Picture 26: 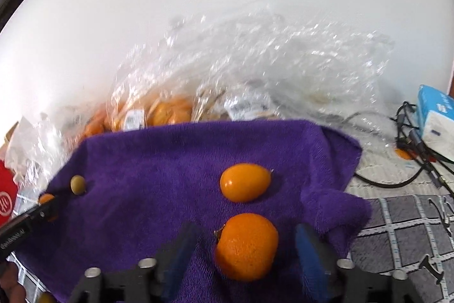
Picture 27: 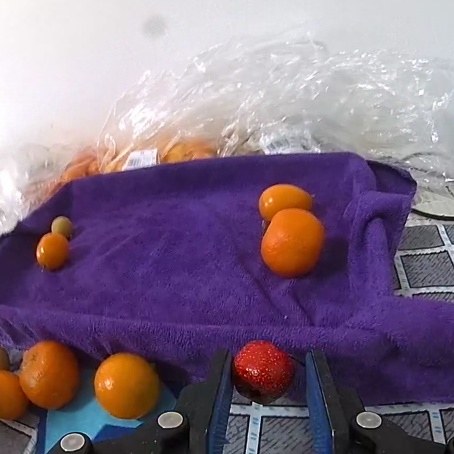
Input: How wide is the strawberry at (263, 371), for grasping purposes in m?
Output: 0.022 metres.
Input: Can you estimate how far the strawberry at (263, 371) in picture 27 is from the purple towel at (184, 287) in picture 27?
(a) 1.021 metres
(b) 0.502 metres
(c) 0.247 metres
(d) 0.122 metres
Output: d
